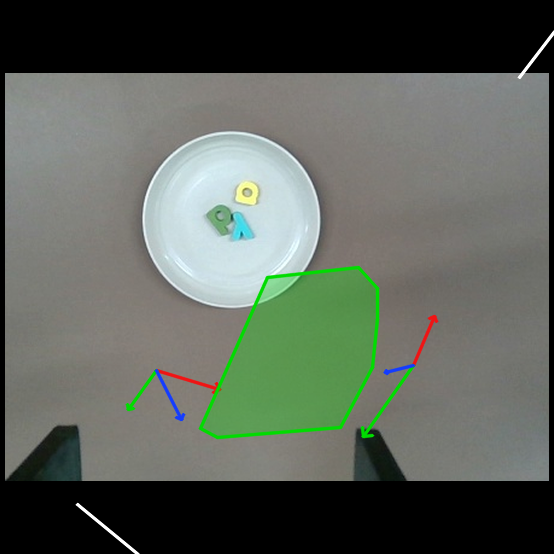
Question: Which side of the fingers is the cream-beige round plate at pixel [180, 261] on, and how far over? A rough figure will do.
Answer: left by 3 inches

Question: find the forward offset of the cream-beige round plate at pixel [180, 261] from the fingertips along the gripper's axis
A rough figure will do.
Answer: 15 inches

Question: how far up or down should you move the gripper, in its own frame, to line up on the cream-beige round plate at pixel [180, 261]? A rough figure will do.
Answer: up by 1 inch

